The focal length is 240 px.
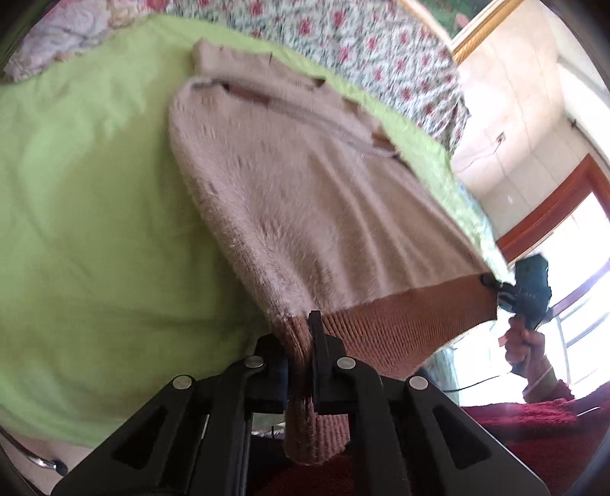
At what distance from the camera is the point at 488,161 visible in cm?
127.4

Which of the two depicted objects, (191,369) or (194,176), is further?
(194,176)

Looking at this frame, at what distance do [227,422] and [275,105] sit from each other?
35.0 cm

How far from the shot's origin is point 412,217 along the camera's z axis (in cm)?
26.8

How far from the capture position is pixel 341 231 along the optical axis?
0.637 feet

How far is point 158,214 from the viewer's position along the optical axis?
135mm

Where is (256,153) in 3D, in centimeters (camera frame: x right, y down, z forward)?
(-4.2, -9.5, 20.3)

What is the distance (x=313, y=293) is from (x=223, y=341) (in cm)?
6.3

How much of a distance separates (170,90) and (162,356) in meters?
0.31

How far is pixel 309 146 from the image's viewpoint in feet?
0.84

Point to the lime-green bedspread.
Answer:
(84, 229)

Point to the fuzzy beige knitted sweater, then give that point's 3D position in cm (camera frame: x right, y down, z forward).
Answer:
(305, 198), at (0.4, -4.9, 19.8)

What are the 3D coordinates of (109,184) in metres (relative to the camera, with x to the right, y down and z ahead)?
(-0.139, -0.051, 0.122)

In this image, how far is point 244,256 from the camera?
0.345 feet

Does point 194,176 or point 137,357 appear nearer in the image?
point 137,357

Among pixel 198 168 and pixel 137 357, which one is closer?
pixel 137 357

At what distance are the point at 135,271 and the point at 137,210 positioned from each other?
0.148 ft

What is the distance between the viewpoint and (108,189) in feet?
0.39

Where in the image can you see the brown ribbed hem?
[400, 324]

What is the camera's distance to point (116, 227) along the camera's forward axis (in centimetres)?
11.3
